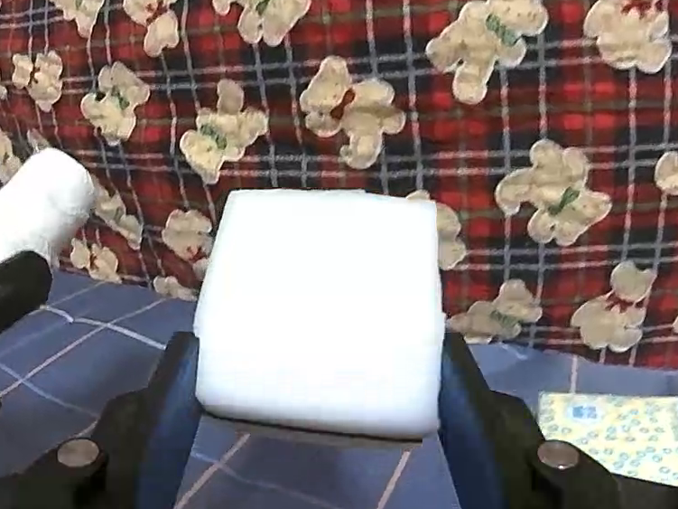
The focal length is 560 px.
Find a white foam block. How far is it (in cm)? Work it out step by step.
Pixel: (319, 312)
Endpoints: (198, 302), (444, 321)
Apparent span = √((444 − 198)² + (321 − 302)²) = 247 px
True span ≈ 5.4 cm
Distance = focal length × true span ÷ apparent span = 560 × 5.4 ÷ 247 = 12.2 cm
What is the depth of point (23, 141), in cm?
53.3
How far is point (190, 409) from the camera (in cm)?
10.4
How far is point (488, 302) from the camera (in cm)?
37.9
